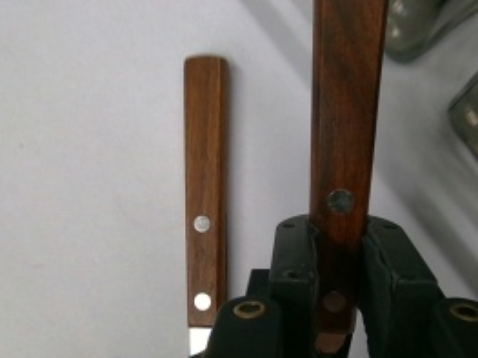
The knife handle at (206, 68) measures 1.3 cm across.
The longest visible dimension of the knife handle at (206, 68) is 9.6 cm.
